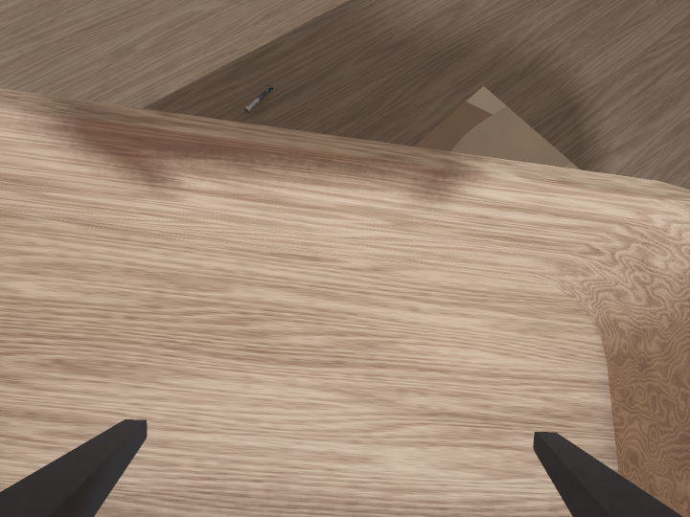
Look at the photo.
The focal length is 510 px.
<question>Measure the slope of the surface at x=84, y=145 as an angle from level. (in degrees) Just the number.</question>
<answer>90</answer>
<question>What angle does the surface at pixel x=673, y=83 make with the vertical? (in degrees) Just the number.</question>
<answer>90</answer>
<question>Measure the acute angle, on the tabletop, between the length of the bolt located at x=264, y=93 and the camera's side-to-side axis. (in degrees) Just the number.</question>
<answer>53</answer>
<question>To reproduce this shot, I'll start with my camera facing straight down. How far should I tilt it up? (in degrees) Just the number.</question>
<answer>21</answer>
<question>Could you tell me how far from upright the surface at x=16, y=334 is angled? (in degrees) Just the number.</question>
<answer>90</answer>
